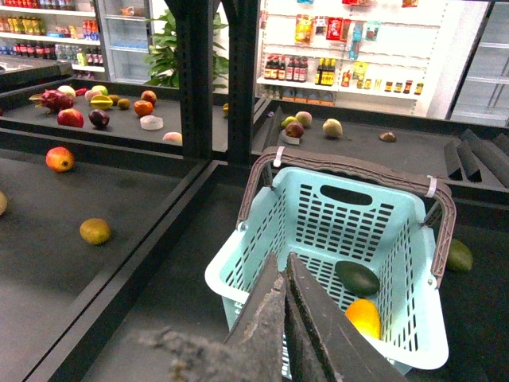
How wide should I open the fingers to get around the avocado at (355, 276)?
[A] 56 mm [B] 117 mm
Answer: A
